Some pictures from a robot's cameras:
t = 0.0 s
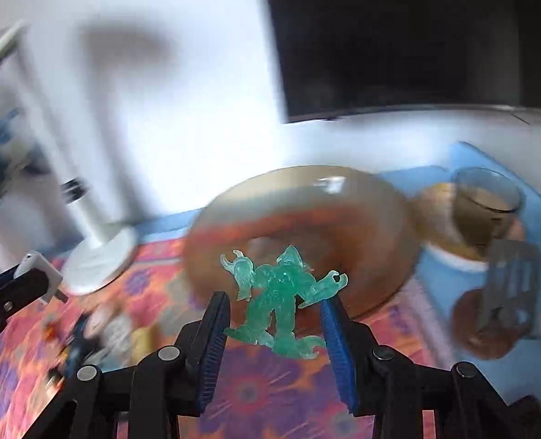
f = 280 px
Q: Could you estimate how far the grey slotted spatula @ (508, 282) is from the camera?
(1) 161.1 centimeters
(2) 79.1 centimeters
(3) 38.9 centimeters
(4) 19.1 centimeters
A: (4)
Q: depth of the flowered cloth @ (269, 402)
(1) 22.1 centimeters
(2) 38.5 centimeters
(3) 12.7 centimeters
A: (1)
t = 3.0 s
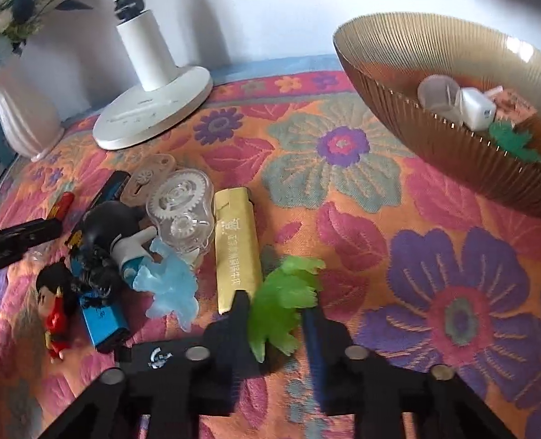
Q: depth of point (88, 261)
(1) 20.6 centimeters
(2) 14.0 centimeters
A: (2)
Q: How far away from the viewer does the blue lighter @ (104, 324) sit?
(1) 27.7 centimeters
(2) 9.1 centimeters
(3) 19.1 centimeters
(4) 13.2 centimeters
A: (4)
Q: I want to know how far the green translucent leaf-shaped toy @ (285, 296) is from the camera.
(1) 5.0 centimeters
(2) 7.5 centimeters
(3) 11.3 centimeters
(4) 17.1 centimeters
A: (3)
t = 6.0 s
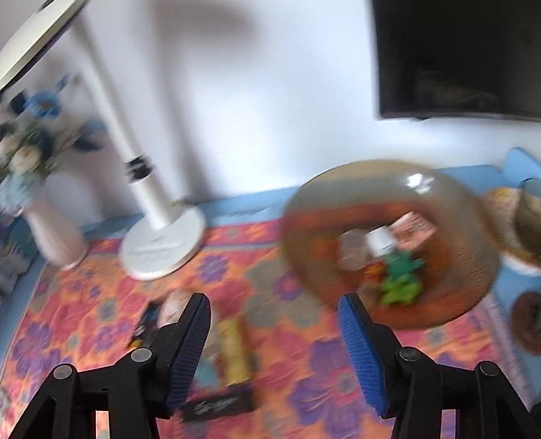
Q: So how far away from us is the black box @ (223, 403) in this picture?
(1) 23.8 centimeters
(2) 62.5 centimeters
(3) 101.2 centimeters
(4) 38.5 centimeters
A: (1)
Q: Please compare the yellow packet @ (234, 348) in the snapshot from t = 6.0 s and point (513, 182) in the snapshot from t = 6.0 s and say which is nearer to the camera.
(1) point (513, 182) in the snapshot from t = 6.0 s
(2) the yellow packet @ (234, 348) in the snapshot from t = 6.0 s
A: (2)
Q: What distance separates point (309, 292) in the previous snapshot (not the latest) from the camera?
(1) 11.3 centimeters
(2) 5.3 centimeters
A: (1)
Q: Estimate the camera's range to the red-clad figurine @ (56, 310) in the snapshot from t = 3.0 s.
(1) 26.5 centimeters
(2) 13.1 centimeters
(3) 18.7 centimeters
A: (2)
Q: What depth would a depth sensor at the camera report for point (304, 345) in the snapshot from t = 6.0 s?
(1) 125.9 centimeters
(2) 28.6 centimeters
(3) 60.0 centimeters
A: (2)
